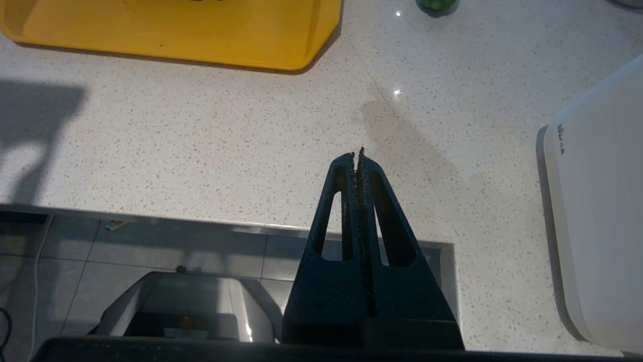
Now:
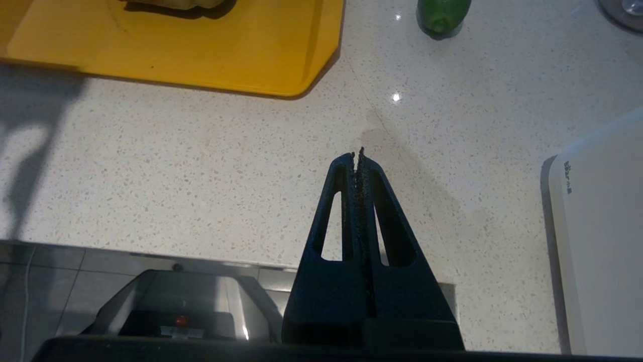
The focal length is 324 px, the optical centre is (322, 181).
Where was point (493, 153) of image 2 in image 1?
[489, 122]
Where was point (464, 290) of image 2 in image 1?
[463, 249]
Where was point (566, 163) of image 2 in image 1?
[559, 125]
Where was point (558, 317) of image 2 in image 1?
[554, 273]
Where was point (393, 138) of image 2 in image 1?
[392, 109]
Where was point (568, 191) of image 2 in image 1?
[562, 151]
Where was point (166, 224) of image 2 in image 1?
[176, 190]
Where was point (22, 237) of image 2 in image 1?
[41, 203]
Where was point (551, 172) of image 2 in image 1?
[546, 138]
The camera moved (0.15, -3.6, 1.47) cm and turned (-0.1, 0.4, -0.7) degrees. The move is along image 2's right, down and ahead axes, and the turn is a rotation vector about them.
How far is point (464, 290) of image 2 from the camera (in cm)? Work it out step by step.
Match in image 1: (463, 249)
Lens distortion: small
Corrected for the turn = (463, 249) rotated by (0.1, -0.4, 0.7) degrees = (459, 250)
Disparity in y = 250 − 290 = -40 px
Pixels from centre = 250 − 181 = 69 px
Depth = (focal length × move down − pixels from centre × move ahead) ÷ disparity = (324 × (-3.6) − 69 × 1.47) ÷ (-40) = (-1166.4 − 101.43) ÷ (-40) = -1267.83 ÷ (-40) = 31.7 cm
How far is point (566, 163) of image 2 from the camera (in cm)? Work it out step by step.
Match in image 1: (559, 125)
Lens distortion: small
Corrected for the turn = (559, 125) rotated by (0.1, -0.4, 0.7) degrees = (556, 128)
Disparity in y = 128 − 163 = -35 px
Pixels from centre = 128 − 181 = -53 px
Depth = (focal length × move down − pixels from centre × move ahead) ÷ disparity = (324 × (-3.6) − (-53) × 1.47) ÷ (-35) = (-1166.4 − (-77.91)) ÷ (-35) = -1088.49 ÷ (-35) = 31.1 cm
